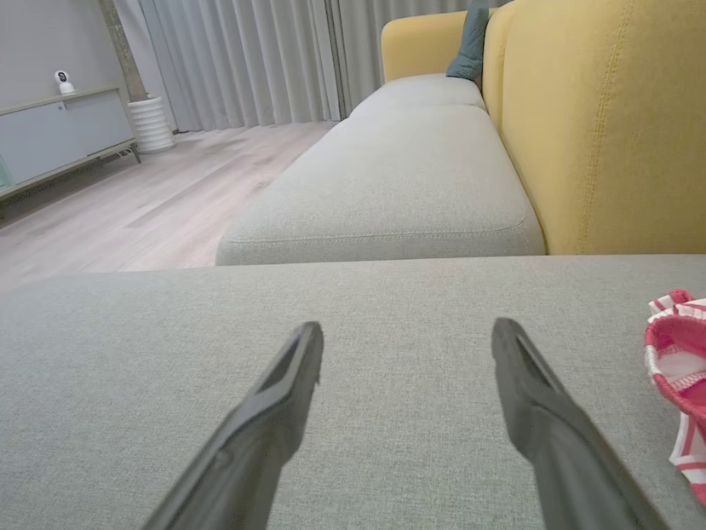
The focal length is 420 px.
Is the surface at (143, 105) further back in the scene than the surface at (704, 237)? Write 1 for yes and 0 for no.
1

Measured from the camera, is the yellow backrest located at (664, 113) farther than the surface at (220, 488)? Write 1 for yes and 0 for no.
1

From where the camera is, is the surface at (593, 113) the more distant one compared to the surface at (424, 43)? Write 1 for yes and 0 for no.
0

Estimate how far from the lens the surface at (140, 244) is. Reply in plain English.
Somewhere near 1.756 m.

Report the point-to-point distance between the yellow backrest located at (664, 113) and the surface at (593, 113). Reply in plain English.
They're about 0.079 m apart.

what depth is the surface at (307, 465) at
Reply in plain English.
The depth is 0.255 m.

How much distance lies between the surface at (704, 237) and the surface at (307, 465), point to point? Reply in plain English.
Best guess: 0.569 m.

